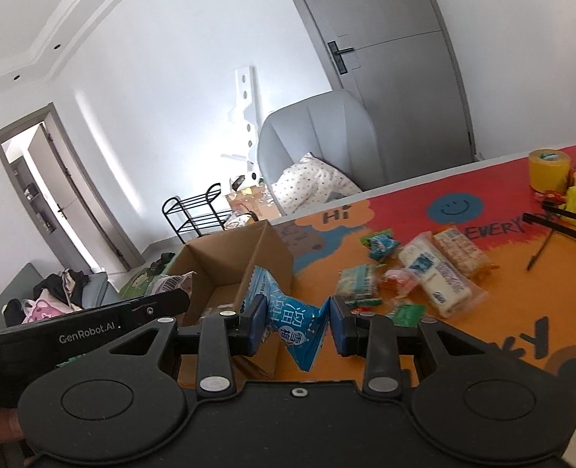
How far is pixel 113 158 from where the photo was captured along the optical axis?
2.38 m

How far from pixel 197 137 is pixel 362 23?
1.47 metres

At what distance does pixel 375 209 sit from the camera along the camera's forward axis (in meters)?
0.49

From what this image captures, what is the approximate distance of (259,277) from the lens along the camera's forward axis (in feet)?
0.49

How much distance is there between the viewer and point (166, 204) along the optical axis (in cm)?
238.3

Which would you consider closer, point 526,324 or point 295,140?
point 526,324

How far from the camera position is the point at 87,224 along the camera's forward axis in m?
2.60

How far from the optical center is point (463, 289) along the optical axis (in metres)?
0.25

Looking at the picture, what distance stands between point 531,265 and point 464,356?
0.30 meters

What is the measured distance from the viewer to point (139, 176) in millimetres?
2440

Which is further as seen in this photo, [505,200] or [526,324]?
[505,200]

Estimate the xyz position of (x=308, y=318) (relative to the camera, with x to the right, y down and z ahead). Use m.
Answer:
(0.009, 0.039, 0.127)

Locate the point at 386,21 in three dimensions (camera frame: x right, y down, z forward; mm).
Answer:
(604, -1340, 1359)

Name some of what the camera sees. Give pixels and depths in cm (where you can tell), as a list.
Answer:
- colourful table mat (483, 305): 24.7 cm
- blue snack packet (291, 320): 12.8 cm
- yellow tape roll (549, 169)

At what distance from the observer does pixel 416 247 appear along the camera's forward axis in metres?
0.33

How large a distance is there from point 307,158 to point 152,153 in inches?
71.01

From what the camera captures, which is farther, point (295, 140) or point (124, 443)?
point (295, 140)

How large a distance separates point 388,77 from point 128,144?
2.23 metres
